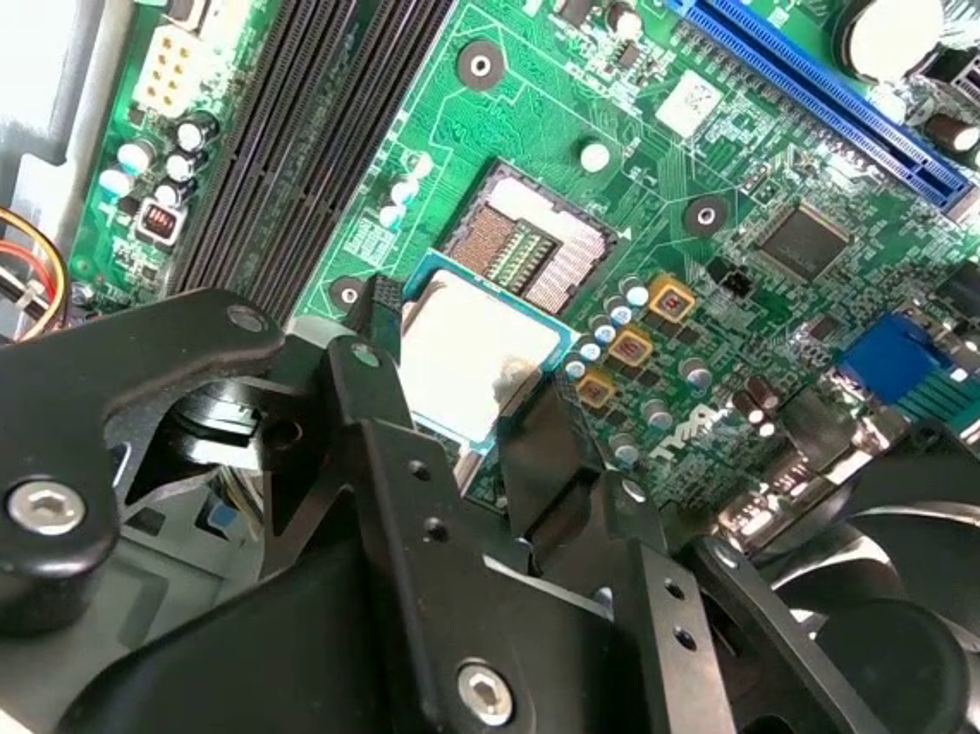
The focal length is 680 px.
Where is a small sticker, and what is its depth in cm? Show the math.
Pixel: (695, 98)
Edge pixels: (672, 93), (707, 118)
Apparent size = sqrt((707 - 672)^2 + (118 - 93)^2) = 43 px
Real size: about 1.1 cm
Distance from the camera = focal length * real size / apparent size = 680 * 1.1 / 43 = 17.4 cm
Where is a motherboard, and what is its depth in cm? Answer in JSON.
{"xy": [673, 210], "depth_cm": 19.0}
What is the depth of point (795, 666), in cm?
10.2
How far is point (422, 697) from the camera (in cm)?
6.1
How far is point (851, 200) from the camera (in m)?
0.184
